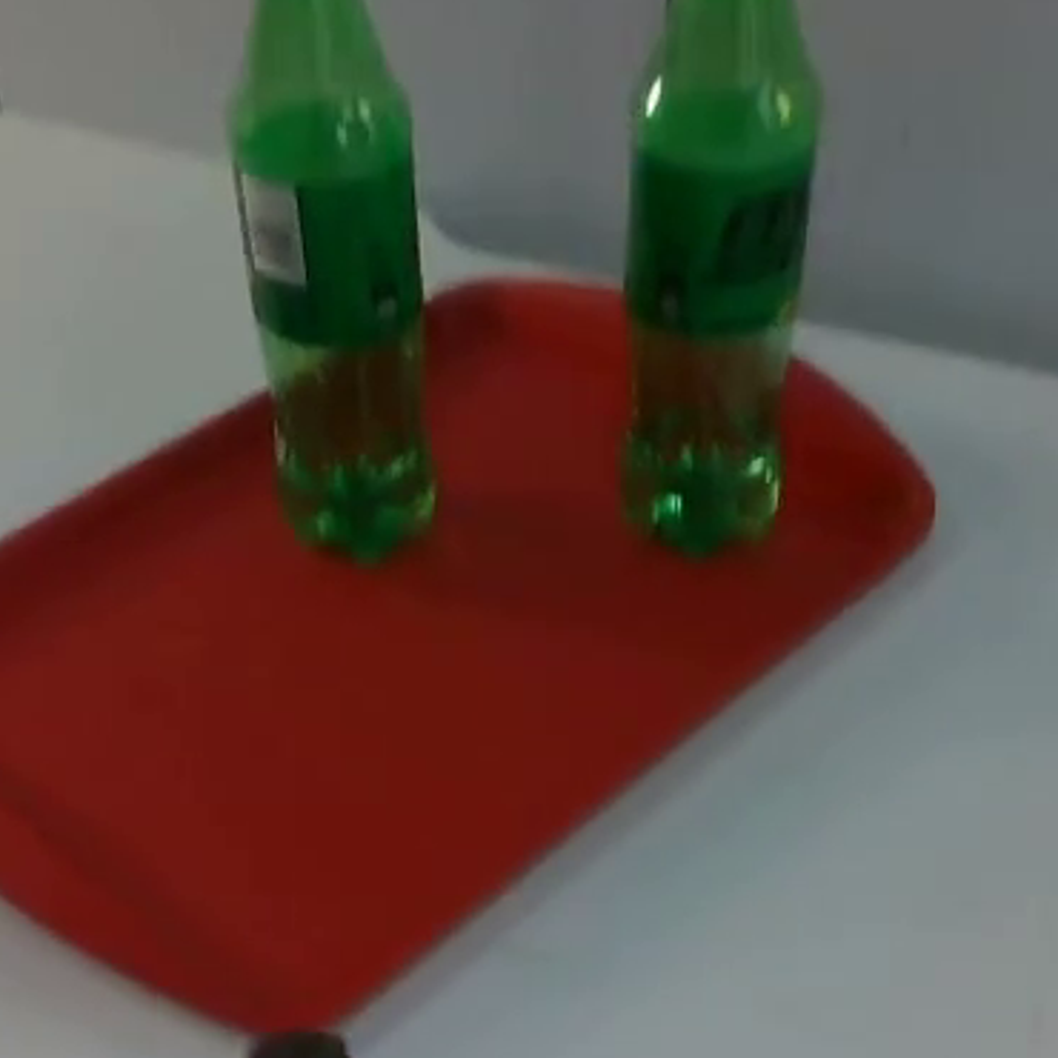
The label located at (333, 247) has a width of 56 mm.
The tray located at (250, 762) lies at a distance from the label located at (333, 247) of about 174 mm.
